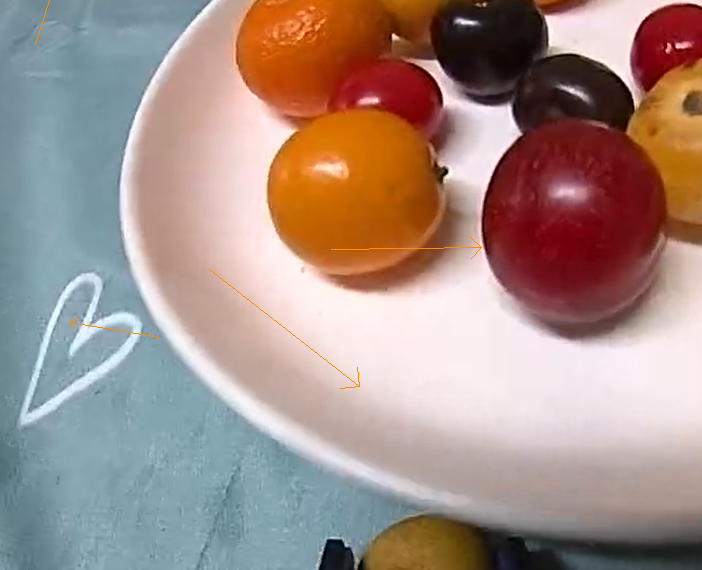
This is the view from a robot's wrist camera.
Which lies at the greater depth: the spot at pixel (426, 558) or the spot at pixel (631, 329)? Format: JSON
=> {"result": "spot at pixel (631, 329)"}
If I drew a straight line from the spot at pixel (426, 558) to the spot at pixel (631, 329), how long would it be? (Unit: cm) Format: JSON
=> {"result_cm": 6.8}
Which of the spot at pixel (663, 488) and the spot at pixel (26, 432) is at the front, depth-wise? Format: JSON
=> {"result": "spot at pixel (663, 488)"}
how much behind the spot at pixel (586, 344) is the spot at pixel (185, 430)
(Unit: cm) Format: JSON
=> {"result_cm": 2.2}
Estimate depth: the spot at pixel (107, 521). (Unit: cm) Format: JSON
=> {"result_cm": 15.2}
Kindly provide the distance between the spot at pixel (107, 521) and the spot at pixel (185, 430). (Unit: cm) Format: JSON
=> {"result_cm": 3.1}
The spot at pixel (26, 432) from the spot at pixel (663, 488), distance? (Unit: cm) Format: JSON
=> {"result_cm": 16.6}
